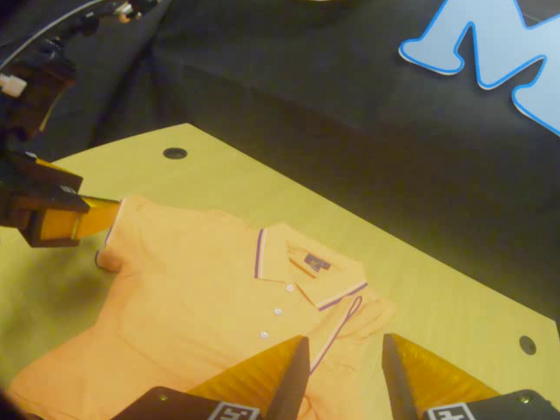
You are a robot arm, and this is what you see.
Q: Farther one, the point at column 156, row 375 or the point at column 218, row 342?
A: point at column 218, row 342
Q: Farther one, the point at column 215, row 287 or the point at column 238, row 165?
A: point at column 238, row 165
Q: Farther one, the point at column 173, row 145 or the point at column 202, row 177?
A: point at column 173, row 145
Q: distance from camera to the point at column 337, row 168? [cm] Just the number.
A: 55.7
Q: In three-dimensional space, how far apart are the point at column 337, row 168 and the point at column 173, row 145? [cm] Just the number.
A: 40.1
